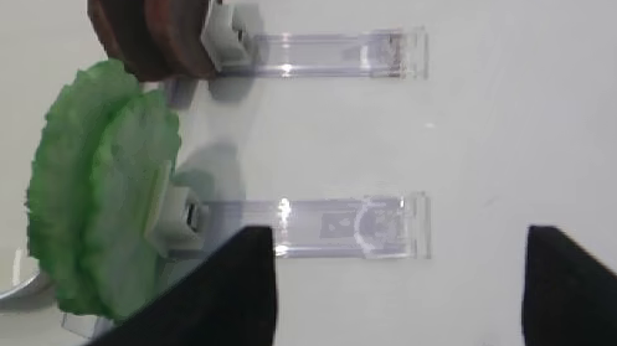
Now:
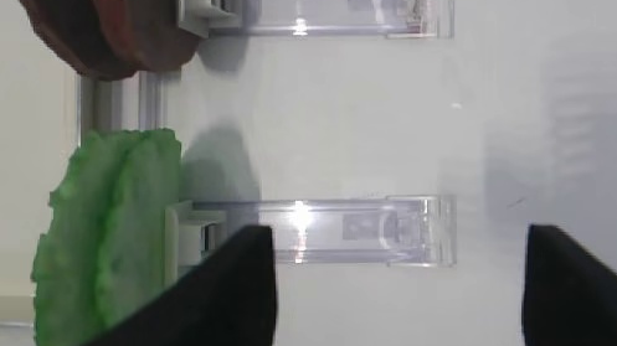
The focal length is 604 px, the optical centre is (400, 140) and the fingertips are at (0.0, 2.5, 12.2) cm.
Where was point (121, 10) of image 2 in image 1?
out of view
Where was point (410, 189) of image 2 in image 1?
[386, 190]
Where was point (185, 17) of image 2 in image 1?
[207, 38]
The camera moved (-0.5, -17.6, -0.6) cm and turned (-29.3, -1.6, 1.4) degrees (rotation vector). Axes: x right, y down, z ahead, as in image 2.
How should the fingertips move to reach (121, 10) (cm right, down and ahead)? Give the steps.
In image 1: out of view, so can't triangulate
Estimated depth ≈ 25.8 cm
Right of the camera = (x - centre x) * depth / focal length = (121 - 400) * 25.8 / 604 = -11.9 cm
Down from the camera = (y - centre y) * depth / focal length = (10 - 140) * 25.8 / 604 = -5.6 cm
From the fingertips = (right, down, depth) - fingertips = (-11.9, -5.6, 25.8) - (0.0, 2.5, 12.2) = (-11.9, -8.1, 13.6) cm
Is that point where the fingertips would close? no
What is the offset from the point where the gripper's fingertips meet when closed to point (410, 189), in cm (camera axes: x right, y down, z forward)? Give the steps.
In image 1: (386, 190)
Lens distortion: small
With the camera's turn undone = (386, 190) rotated by (29.3, 1.6, -1.4) degrees = (400, -136)
Shift in y = -136 - 189 = -325 px
Pixels from centre = -136 - 140 = -276 px
Depth = (focal length * move down - pixels from centre * move ahead) / shift = (604 * (-17.6) - (-276) * (-0.6)) / (-325) = (-10630.4 - 165.6) / (-325) = -10796 / (-325) = 33.2 cm
Right of the camera = (x - centre x) * depth / focal length = (410 - 400) * 33.2 / 604 = 0.5 cm
Down from the camera = (y - centre y) * depth / focal length = (189 - 140) * 33.2 / 604 = 2.7 cm
From the fingertips = (right, down, depth) - fingertips = (0.5, 2.7, 33.2) - (0.0, 2.5, 12.2) = (0.5, 0.2, 21.0) cm
Is that point where the fingertips would close? no
